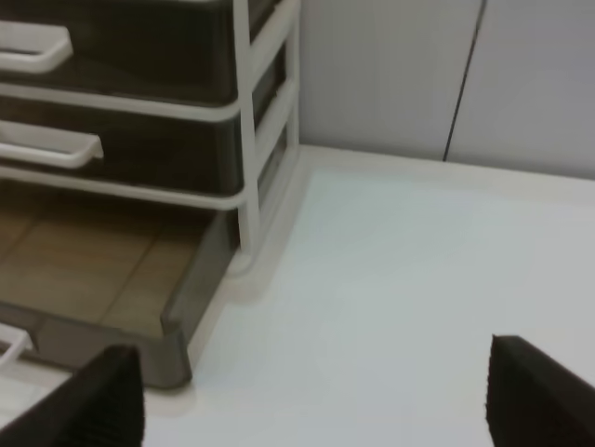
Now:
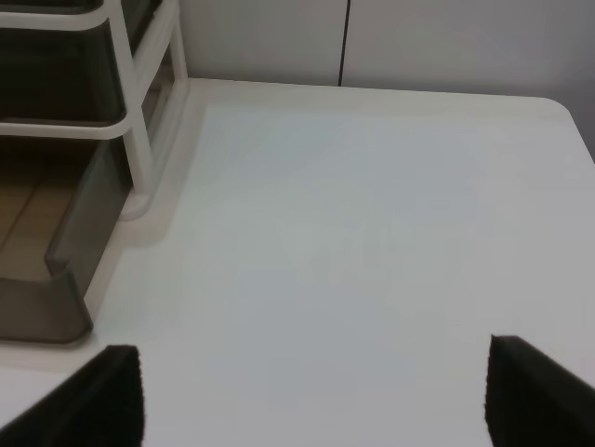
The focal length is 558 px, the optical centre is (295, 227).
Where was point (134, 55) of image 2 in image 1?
[256, 133]
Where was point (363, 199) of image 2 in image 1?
[456, 282]
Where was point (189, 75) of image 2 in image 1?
[300, 142]
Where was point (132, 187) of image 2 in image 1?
[239, 248]
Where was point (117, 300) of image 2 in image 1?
[215, 354]
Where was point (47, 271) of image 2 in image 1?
[161, 326]
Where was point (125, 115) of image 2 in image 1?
[242, 189]
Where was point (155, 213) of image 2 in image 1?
[257, 273]
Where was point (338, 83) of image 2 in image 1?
[444, 157]
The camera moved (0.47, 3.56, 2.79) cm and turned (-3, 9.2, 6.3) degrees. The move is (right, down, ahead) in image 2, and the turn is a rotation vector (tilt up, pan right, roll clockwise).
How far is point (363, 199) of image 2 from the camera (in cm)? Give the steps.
In image 1: (456, 282)
Lens distortion: small
Without the rotation = (456, 282) rotated by (3, -9.2, -6.3) degrees = (366, 239)
Disparity in y = 239 - 199 = 40 px
Pixels from centre = 239 - 227 = 12 px
Depth = (focal length · move down - pixels from centre · move ahead) / disparity = (558 · 3.56 - 12 · 2.79) / 40 = (1986.48 - 33.48) / 40 = 1953 / 40 = 48.8 cm
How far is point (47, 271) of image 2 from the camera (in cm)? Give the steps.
In image 1: (161, 326)
Lens distortion: small
Without the rotation = (161, 326) rotated by (3, -9.2, -6.3) degrees = (74, 320)
Disparity in y = 320 - 271 = 49 px
Pixels from centre = 320 - 227 = 93 px
Depth = (focal length · move down - pixels from centre · move ahead) / disparity = (558 · 3.56 - 93 · 2.79) / 49 = (1986.48 - 259.47) / 49 = 1727.01 / 49 = 35.2 cm
